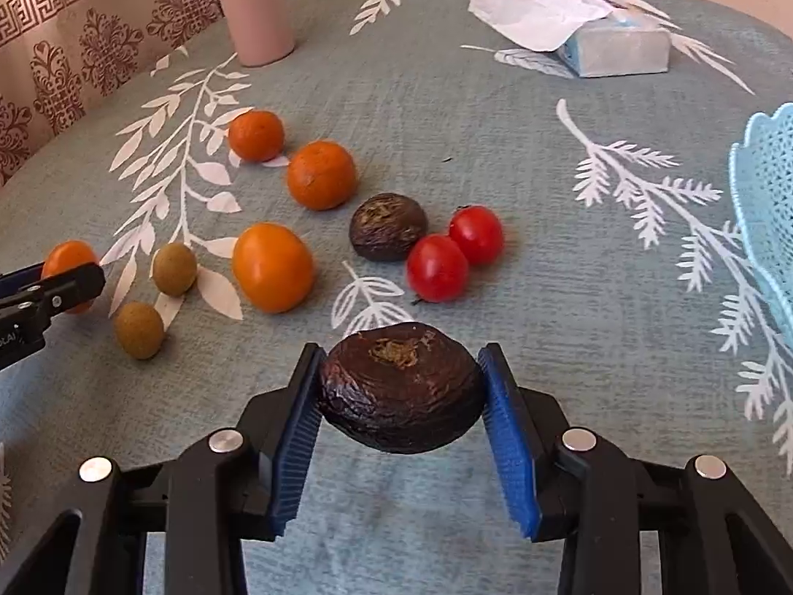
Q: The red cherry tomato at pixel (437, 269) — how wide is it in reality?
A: approx. 2.8 cm
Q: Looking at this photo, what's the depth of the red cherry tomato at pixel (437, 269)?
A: approx. 18.7 cm
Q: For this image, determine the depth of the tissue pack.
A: approx. 30.1 cm
